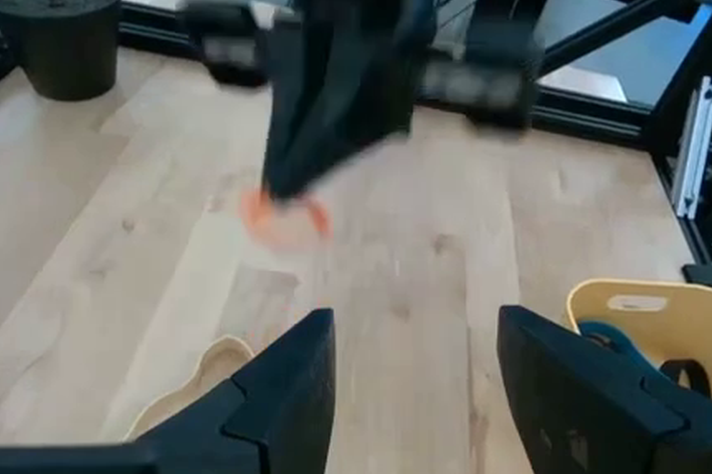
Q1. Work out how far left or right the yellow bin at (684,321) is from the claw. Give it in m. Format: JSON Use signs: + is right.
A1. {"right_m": 0.225}

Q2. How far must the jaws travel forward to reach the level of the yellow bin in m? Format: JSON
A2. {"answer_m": 0.249}

